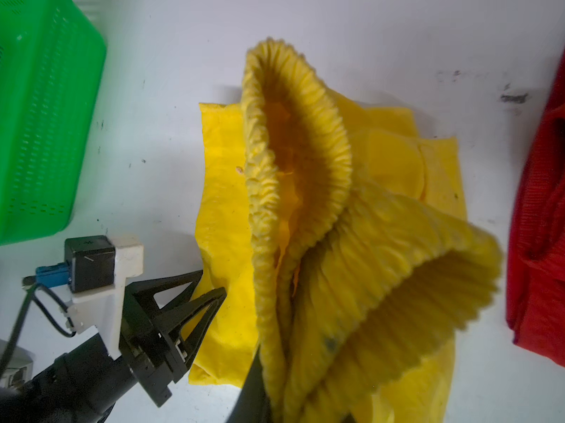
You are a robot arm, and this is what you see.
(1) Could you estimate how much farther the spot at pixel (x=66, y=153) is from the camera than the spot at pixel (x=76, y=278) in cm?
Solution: Around 16.4 centimeters
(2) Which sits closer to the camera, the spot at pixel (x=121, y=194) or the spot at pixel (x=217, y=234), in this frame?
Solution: The spot at pixel (x=217, y=234)
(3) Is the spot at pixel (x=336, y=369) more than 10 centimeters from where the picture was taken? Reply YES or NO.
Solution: NO
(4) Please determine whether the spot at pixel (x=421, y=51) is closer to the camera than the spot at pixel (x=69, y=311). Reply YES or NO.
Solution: NO
